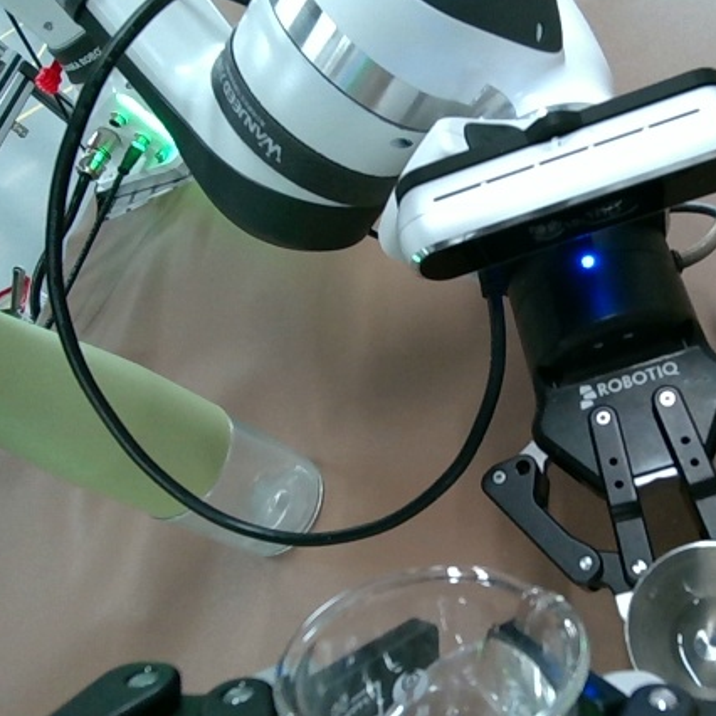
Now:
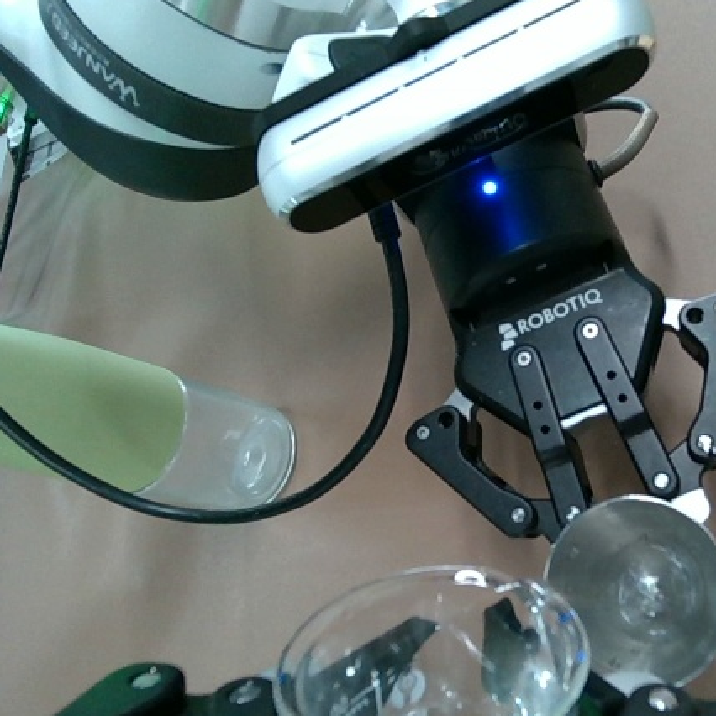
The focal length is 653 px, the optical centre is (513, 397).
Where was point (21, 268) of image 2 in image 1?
[82, 298]
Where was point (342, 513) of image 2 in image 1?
[361, 566]
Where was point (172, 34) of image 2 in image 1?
[317, 108]
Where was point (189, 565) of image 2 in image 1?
[195, 601]
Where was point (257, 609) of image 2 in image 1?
[259, 653]
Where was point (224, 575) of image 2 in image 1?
[230, 615]
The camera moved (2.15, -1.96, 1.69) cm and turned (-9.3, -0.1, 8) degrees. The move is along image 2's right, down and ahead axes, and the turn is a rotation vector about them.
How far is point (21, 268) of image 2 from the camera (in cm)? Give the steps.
Match in image 1: (82, 298)
Lens distortion: too large to triangulate
Depth by eye: about 66.1 cm
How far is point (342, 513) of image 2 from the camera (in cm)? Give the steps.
Match in image 1: (361, 566)
Lens distortion: small
Without the rotation = (361, 566) rotated by (9.3, 0.1, -8) degrees = (384, 475)
Disparity in x = 384 - 342 = 42 px
Pixels from centre = 384 - 513 = -129 px
Depth = (focal length * move right - pixels from centre * move ahead) / disparity = (653 * 2.15 - (-129) * 1.69) / 42 = (1403.95 - (-218.01)) / 42 = 1621.96 / 42 = 38.6 cm
